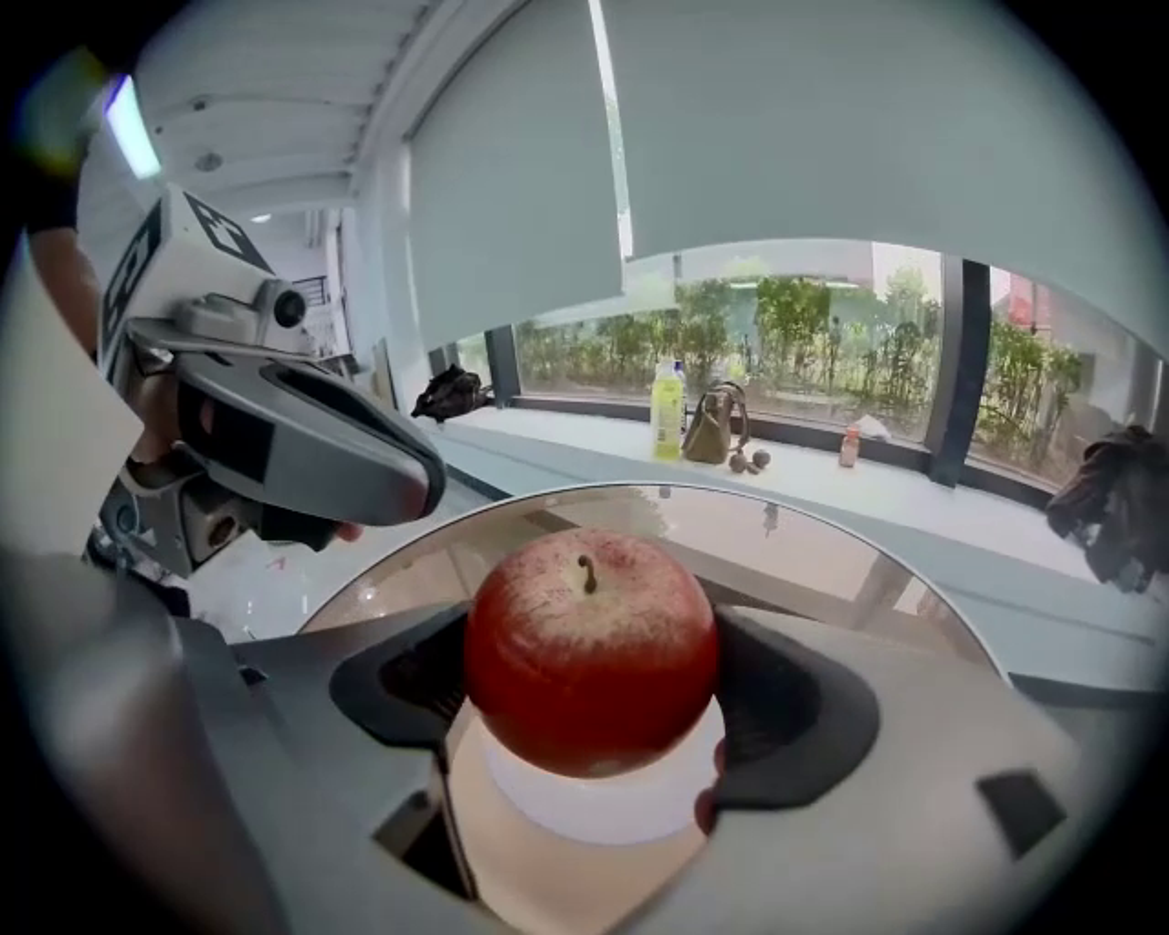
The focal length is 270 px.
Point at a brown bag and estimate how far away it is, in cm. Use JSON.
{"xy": [707, 437], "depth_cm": 60.3}
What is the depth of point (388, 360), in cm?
205.7
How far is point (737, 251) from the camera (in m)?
0.662
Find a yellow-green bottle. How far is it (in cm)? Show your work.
Pixel: (667, 397)
Opposite edges: (667, 360), (667, 459)
Apparent size = 459 − 360 = 99 px
Real size ≈ 24.6 cm
Depth = focal length × real size / apparent size = 270 × 24.6 / 99 = 67.1 cm
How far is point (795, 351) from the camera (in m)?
0.695
